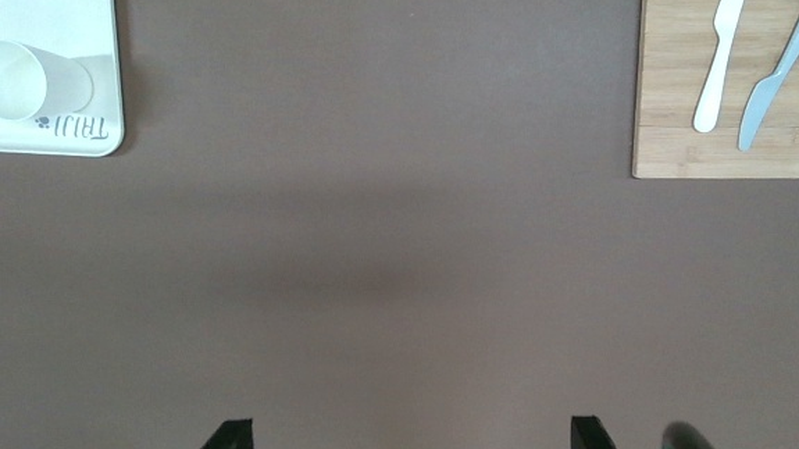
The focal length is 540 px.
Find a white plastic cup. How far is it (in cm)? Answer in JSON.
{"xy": [45, 82], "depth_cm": 51.0}
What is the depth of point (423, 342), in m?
0.637
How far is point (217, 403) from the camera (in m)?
0.664
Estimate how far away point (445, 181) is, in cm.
59.8
